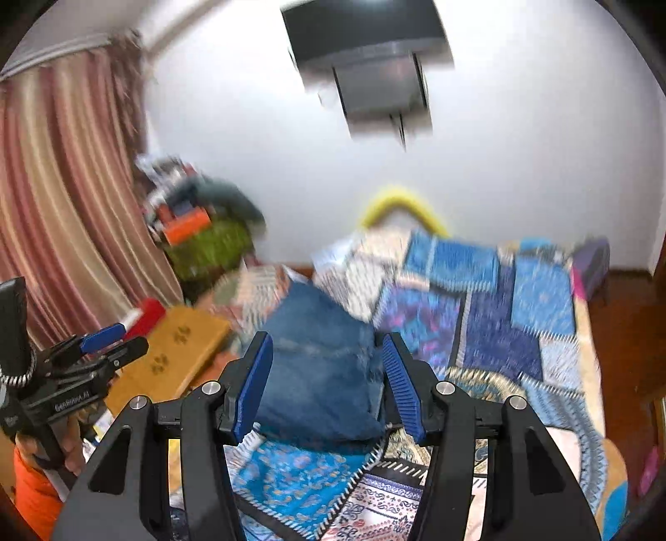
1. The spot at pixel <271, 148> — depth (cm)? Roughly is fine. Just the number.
134
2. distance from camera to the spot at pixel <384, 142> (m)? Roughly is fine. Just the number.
1.13
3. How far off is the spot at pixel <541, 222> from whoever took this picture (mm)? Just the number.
1014
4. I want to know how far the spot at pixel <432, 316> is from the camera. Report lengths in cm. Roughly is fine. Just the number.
47
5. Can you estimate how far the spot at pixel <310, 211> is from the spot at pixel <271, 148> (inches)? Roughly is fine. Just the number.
18
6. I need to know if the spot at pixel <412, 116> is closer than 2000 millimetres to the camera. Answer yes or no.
yes
